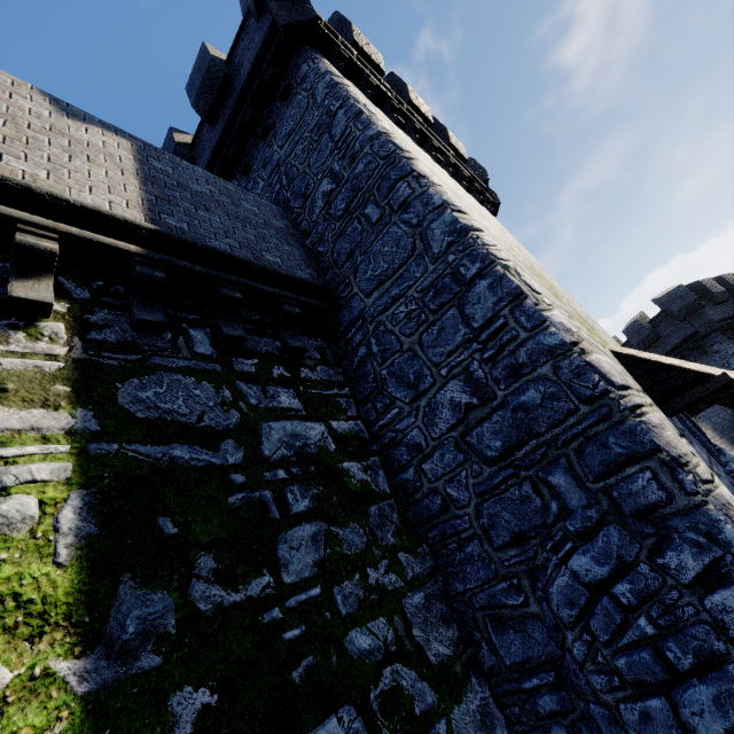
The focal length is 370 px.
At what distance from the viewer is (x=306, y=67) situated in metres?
8.12

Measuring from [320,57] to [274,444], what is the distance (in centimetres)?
881

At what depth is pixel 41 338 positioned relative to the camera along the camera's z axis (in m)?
3.37

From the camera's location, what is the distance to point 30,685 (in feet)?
6.86

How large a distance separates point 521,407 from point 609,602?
1.91 m

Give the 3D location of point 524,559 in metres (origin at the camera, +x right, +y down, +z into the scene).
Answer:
(1.71, 2.09, 3.99)

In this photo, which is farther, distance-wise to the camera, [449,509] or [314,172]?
[314,172]

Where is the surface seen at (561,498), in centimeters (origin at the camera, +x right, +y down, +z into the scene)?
(202, 136, 381)

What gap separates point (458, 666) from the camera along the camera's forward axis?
3.96 metres

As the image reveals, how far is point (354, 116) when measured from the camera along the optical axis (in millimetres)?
6859

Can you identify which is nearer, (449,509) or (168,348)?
(168,348)

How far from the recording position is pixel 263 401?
181 inches

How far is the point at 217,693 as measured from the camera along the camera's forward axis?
2.58 m

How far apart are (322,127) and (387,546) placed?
7708 mm

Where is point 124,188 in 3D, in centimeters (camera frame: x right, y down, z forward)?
(-314, -231, 475)

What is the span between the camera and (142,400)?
11.8 feet

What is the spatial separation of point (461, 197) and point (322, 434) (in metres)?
5.51

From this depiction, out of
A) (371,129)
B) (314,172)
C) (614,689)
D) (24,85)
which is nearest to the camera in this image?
(614,689)

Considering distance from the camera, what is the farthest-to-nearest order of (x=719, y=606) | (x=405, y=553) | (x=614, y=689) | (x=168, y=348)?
(x=405, y=553), (x=168, y=348), (x=614, y=689), (x=719, y=606)

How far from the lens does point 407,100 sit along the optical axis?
11844 millimetres

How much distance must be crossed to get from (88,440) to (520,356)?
4.34 metres

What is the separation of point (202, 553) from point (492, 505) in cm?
310

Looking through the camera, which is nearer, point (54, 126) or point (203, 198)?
point (54, 126)
